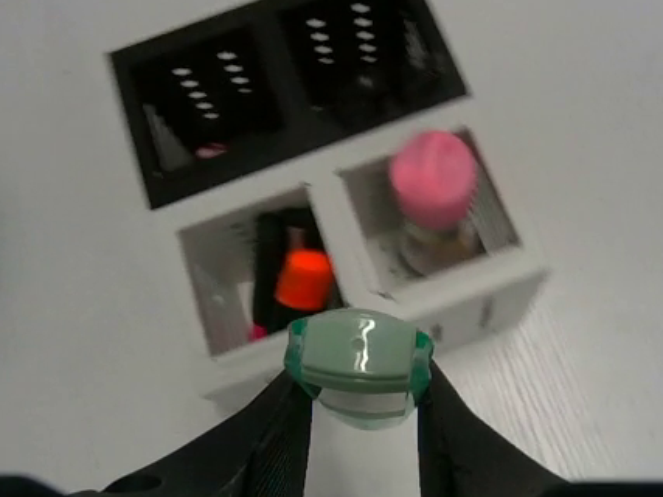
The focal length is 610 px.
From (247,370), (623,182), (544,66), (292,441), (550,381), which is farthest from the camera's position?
(544,66)

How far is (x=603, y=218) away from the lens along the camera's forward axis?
0.432 meters

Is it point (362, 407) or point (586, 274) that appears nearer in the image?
point (362, 407)

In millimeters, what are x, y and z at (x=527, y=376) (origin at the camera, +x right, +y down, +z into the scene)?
(135, 88, 403)

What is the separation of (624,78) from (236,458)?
48.0cm

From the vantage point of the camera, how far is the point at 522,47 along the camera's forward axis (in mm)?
489

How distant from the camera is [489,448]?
0.088 meters

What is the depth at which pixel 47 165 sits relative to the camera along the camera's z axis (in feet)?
1.722

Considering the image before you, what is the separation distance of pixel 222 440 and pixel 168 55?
12.95 inches

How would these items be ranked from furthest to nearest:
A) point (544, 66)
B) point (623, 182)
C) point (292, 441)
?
1. point (544, 66)
2. point (623, 182)
3. point (292, 441)

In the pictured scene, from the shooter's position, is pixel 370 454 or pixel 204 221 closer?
pixel 204 221

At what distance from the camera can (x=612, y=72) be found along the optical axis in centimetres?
47.0

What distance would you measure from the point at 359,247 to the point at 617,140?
0.835 ft

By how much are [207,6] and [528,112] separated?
289mm

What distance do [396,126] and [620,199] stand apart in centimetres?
20.3

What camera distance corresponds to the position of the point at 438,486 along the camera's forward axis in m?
0.072

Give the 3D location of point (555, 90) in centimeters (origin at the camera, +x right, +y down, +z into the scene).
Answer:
(17.5, -12.3, 47.2)

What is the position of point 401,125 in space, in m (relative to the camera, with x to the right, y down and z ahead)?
(0.039, -0.067, 0.338)

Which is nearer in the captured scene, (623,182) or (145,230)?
(623,182)

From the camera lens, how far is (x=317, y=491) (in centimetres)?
40.2

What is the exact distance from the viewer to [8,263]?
1.641ft

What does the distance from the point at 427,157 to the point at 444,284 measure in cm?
6.3

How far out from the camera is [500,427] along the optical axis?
395 millimetres
